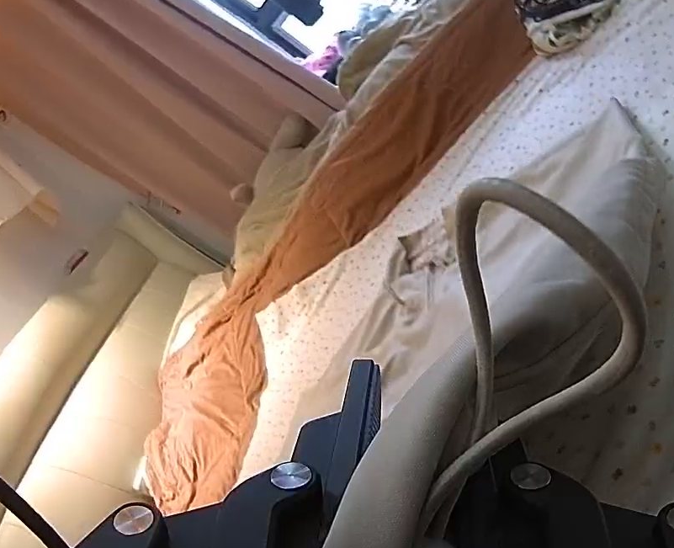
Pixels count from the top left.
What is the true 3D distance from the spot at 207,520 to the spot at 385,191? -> Close to 40.0 inches.
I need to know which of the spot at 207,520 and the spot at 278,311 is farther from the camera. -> The spot at 278,311, by depth.
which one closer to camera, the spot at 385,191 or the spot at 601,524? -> Pretty sure it's the spot at 601,524.
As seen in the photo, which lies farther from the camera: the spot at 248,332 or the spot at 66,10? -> The more distant is the spot at 66,10.
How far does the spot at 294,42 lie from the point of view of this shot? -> 98.5 inches or so.
